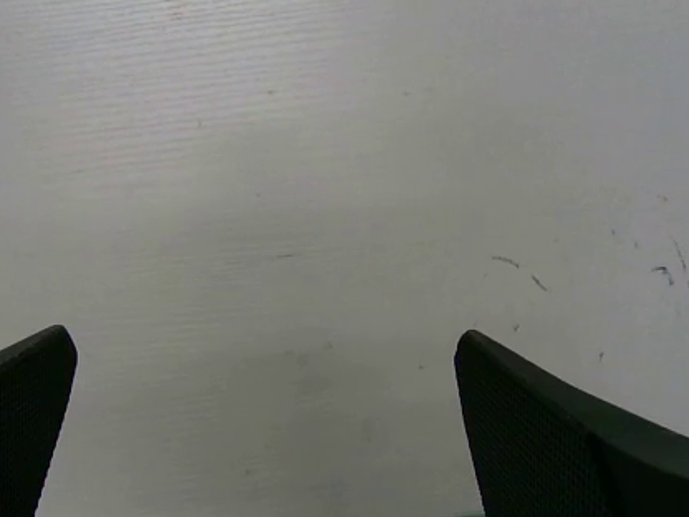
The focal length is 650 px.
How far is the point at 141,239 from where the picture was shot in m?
0.317

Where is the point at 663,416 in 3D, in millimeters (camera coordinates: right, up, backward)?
(176, -88, -372)

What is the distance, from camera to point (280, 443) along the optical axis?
34.4 cm

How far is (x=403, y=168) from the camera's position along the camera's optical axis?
0.331 m

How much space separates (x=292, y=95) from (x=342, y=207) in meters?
0.060

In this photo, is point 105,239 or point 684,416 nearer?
point 105,239

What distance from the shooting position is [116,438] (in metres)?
0.330

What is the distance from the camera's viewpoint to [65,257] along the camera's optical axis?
0.312 metres

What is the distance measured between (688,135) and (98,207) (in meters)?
0.301

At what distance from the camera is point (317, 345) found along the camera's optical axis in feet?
1.109

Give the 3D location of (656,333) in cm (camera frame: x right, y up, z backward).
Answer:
(16.8, -4.1, -36.4)

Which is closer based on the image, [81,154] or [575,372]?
[81,154]

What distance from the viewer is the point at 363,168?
32.8 centimetres

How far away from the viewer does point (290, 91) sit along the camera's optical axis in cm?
31.8

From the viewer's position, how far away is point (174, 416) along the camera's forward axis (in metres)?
0.333

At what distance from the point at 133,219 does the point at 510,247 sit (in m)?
0.192

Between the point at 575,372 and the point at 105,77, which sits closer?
the point at 105,77

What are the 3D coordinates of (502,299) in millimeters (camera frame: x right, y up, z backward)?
(82, -21, -348)

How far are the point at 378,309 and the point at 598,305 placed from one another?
11.8 centimetres

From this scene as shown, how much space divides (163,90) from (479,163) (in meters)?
0.160

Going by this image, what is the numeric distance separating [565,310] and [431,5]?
0.559 feet
